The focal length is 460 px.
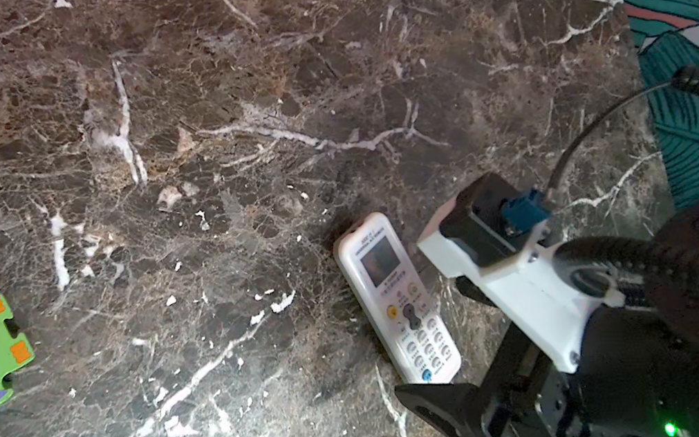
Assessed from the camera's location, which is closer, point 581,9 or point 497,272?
point 497,272

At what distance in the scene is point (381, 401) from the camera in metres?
0.361

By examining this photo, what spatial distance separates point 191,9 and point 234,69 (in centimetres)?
4.5

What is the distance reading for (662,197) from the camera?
0.658 meters

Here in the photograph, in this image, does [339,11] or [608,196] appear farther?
[608,196]

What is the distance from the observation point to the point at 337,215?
35.3 cm

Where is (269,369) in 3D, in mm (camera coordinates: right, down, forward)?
(-54, 93, 304)

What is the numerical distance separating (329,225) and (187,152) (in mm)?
117

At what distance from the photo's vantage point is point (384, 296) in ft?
1.126

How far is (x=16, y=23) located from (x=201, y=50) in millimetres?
111

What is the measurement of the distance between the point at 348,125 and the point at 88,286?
0.219 meters

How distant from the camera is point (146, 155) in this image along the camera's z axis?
0.865 ft

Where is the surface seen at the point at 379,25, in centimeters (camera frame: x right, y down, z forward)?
(2.0, -14.7, 39.9)

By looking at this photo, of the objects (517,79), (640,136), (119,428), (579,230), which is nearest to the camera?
(119,428)

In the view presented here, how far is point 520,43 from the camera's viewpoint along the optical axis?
0.518 m

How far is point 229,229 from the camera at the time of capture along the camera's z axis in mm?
295

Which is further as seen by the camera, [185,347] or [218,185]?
[218,185]

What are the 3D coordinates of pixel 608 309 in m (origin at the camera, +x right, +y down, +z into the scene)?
(0.126, 0.044, 0.278)

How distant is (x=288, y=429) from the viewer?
308mm

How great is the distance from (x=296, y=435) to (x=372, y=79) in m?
0.257

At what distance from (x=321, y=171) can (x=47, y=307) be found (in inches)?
8.03

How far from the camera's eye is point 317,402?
0.325 meters

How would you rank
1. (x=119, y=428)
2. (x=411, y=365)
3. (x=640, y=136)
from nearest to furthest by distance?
(x=119, y=428) < (x=411, y=365) < (x=640, y=136)
